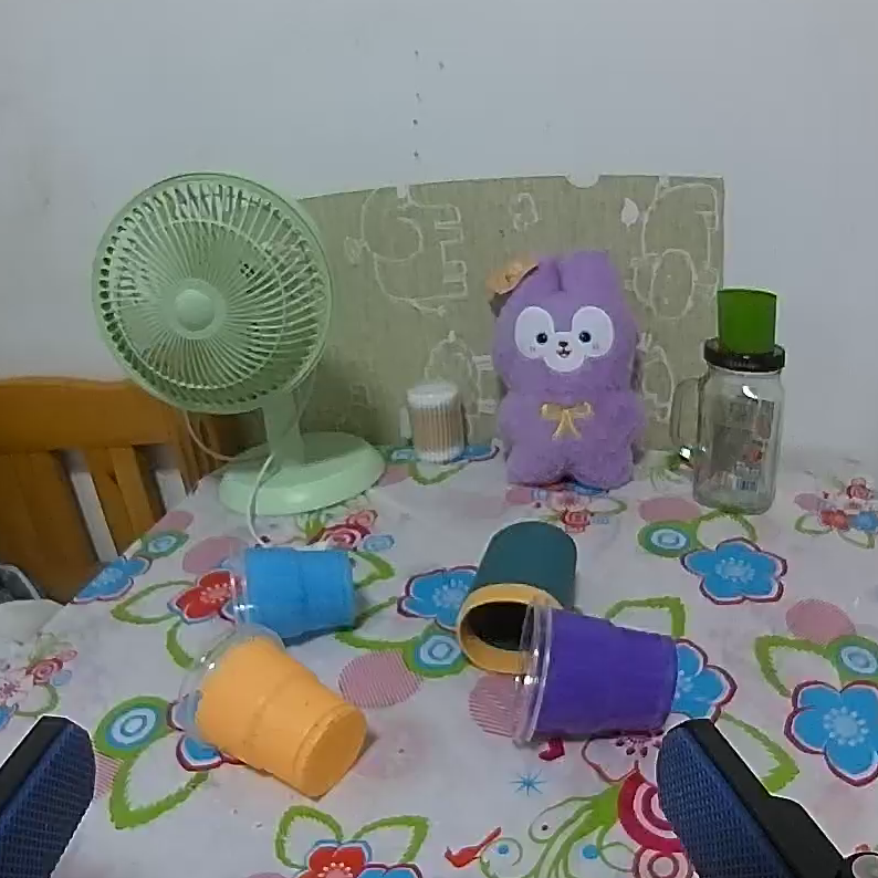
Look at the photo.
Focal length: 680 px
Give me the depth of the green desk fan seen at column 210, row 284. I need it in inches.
20.0 in
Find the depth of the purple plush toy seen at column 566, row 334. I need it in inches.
22.8 in
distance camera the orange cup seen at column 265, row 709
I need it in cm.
33.0 cm
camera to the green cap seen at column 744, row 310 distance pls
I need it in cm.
46.4 cm
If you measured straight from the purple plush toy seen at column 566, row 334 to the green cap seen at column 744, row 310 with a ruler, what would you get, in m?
0.167 m
